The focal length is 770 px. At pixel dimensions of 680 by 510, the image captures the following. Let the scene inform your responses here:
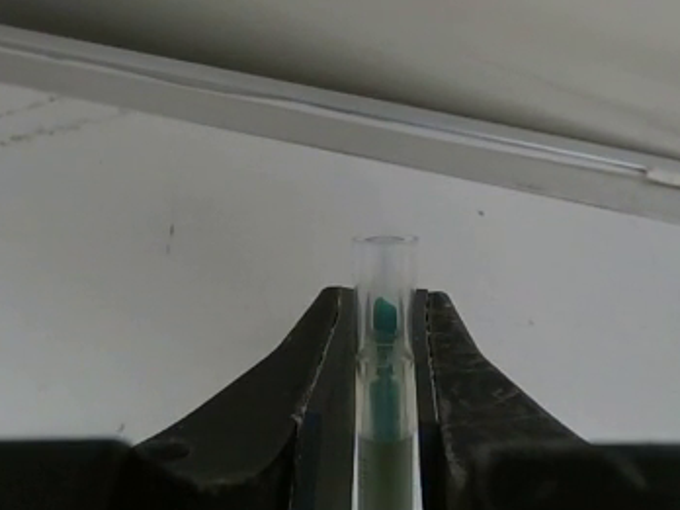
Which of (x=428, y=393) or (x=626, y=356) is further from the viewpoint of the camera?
(x=626, y=356)

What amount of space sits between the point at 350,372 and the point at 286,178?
271mm

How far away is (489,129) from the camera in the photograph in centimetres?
40.9

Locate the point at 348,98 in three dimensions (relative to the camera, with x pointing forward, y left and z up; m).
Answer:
(0.419, -0.005, 0.086)

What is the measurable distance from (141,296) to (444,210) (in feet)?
0.486

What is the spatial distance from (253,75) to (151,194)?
0.310 ft

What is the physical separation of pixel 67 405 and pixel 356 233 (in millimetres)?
147

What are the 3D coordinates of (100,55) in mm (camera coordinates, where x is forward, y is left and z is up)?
(432, 131, 110)

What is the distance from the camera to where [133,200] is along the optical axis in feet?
1.247

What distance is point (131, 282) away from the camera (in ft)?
1.183

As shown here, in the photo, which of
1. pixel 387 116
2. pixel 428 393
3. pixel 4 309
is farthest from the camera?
pixel 387 116

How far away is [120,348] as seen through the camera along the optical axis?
346 mm

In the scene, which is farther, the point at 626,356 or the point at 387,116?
the point at 387,116

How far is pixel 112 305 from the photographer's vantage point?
356 mm

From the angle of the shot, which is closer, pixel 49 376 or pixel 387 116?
pixel 49 376

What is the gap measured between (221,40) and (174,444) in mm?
382

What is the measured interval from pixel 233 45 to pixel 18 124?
11.9cm

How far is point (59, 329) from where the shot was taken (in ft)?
1.149

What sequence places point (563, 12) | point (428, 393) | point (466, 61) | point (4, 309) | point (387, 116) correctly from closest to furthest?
point (428, 393) → point (563, 12) → point (4, 309) → point (466, 61) → point (387, 116)

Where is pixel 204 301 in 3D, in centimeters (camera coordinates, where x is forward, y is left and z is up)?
(35.6, 6.1, -2.1)

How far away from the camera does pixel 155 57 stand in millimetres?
435

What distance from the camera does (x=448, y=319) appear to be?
124 millimetres

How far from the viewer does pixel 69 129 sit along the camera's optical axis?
1.308ft
